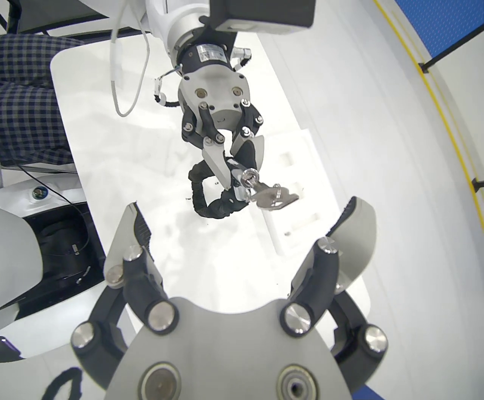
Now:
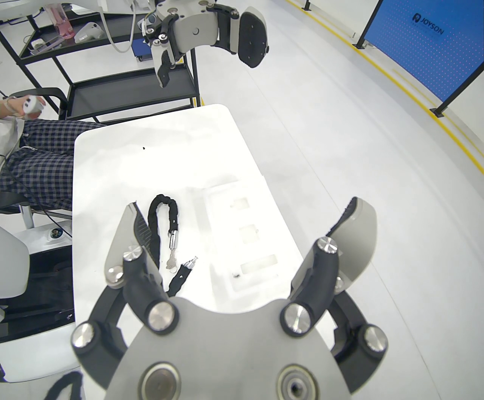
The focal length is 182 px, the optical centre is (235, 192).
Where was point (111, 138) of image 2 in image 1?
[105, 62]
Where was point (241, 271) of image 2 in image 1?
[292, 229]
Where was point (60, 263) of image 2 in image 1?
[49, 226]
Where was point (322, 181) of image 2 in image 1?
[319, 130]
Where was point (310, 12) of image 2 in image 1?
out of view
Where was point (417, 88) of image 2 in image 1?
[412, 39]
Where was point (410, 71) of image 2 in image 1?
[409, 18]
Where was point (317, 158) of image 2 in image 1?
[315, 105]
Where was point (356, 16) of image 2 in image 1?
out of view
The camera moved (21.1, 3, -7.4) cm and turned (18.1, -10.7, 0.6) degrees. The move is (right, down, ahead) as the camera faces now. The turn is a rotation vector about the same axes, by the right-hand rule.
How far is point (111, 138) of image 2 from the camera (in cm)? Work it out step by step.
Same point in image 1: (105, 62)
Lens distortion: too large to triangulate
Depth by eye ≈ 65.2 cm
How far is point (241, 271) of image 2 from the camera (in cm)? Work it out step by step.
Same point in image 1: (292, 229)
Lens distortion: small
Without the rotation = (292, 229) rotated by (-18.1, 10.7, -0.6) degrees = (344, 301)
Parallax in x = 344 − 241 = 103 px
Pixels from centre = 344 − 235 = 109 px
Depth = (focal length × move right − pixels from centre × move ahead) ÷ parallax = (182 × 21.1 − 109 × (-7.4)) ÷ 103 = (3840.2 − (-806.6)) ÷ 103 = 4646.8 ÷ 103 = 45.1 cm
